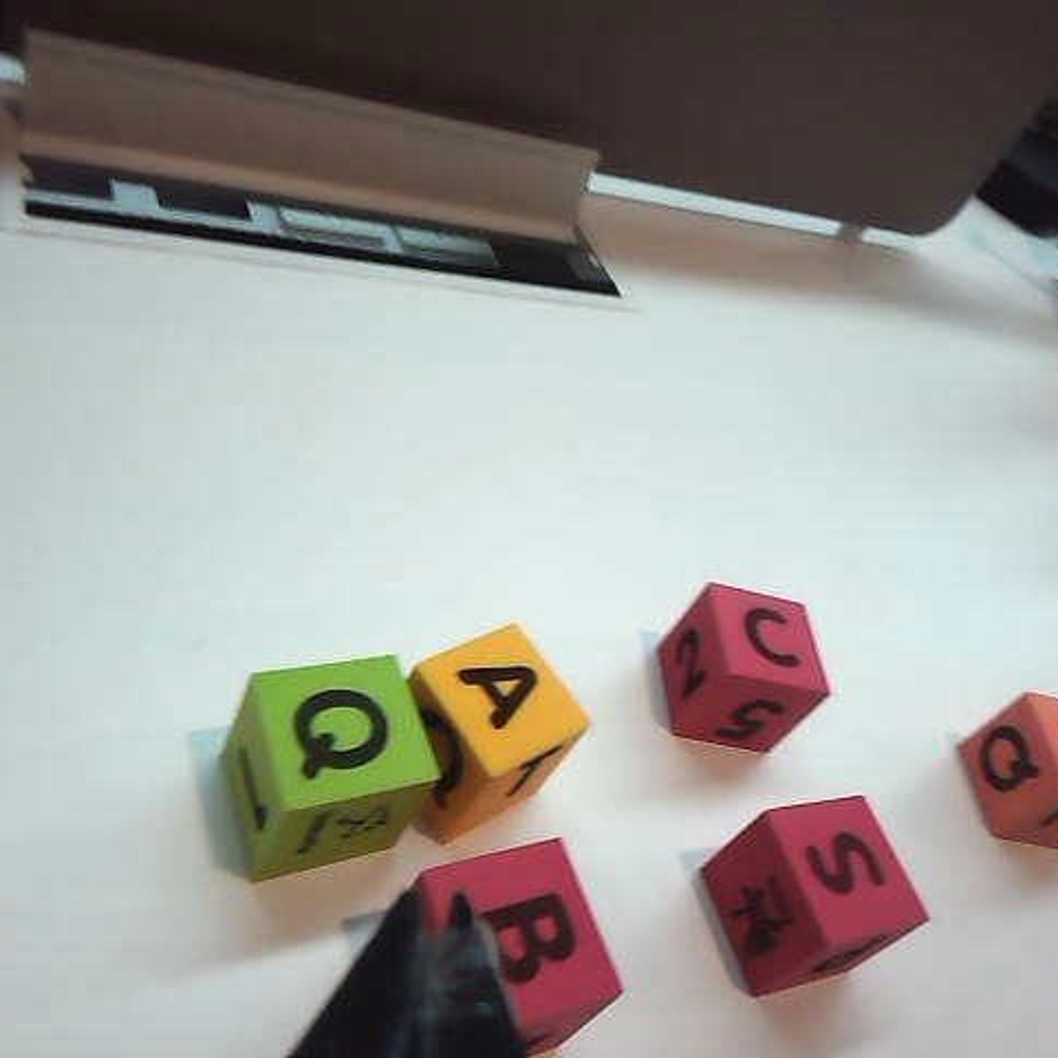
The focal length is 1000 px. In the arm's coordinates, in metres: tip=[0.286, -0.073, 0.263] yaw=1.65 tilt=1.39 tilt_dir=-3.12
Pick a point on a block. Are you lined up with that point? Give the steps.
Block: pixel (497, 726)
Spot straight below the gripper: below the picture
Gap right in the picture ≈ 0.054 m
Gap up in the picture ≈ 0.175 m
Picture right, in the arm's axes = (cos(yaw), sin(yaw)) = (cos(1.65), sin(1.65)) = (-0.079, 0.997)
Picture up, in the arm's axes = (-sin(yaw), cos(yaw)) = (-0.997, -0.079)
Move = gap right · picture right + gap up · picture up = 0.054 · (-0.079, 0.997) + 0.175 · (-0.997, -0.079) = (-0.179, 0.040) m
New position = tip + move = (0.286, -0.073) + (-0.179, 0.040) = (0.107, -0.033) m
Distance to move = √((-0.179)² + 0.040²) = 0.183 m
Lined up (within 0.02 m)? 0.183 ≥ 0.02, so no
